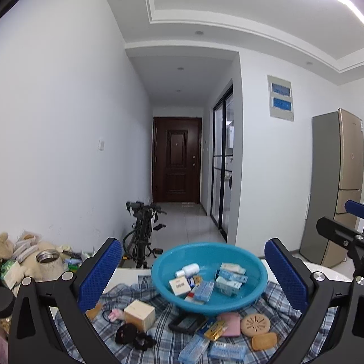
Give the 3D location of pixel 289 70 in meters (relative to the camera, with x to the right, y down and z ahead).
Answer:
(1.227, -1.347, 1.424)

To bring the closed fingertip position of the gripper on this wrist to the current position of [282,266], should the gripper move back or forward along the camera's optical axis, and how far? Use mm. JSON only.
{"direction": "back", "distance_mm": 53}

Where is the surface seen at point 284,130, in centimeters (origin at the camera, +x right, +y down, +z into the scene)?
(107.5, -56.6, 153.2)

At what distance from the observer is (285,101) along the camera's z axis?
148.0cm

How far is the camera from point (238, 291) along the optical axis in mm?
413

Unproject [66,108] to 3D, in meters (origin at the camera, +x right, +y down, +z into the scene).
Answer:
(-0.643, -0.408, 0.723)

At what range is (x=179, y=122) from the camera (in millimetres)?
4070

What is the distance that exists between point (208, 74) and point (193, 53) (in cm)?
69.5

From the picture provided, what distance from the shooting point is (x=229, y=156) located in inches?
97.65

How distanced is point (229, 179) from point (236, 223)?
0.954 meters

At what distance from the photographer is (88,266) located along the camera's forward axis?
0.073 meters

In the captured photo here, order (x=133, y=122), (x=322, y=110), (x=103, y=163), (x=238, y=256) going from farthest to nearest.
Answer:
(x=133, y=122), (x=322, y=110), (x=103, y=163), (x=238, y=256)

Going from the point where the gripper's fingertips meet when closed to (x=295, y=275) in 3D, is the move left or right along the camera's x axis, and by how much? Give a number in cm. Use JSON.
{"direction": "right", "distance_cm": 4.7}

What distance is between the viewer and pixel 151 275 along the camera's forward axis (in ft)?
1.402

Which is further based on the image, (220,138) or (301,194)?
(220,138)

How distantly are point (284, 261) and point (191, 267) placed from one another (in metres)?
0.543

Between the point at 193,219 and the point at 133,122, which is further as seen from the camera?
the point at 193,219

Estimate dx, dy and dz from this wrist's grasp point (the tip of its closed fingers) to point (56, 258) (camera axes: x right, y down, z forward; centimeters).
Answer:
(-36.2, 16.5, 21.5)

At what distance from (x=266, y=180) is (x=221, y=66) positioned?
157.9 cm

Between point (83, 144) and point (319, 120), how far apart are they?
225.5 centimetres

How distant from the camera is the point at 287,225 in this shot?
66.27 inches

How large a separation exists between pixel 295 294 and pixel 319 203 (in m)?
2.014

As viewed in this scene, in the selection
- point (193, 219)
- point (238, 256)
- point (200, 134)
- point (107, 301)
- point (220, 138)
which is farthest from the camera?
point (200, 134)

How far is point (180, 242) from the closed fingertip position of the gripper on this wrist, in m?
2.319

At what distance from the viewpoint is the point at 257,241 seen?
5.601 ft

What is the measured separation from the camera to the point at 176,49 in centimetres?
147.6
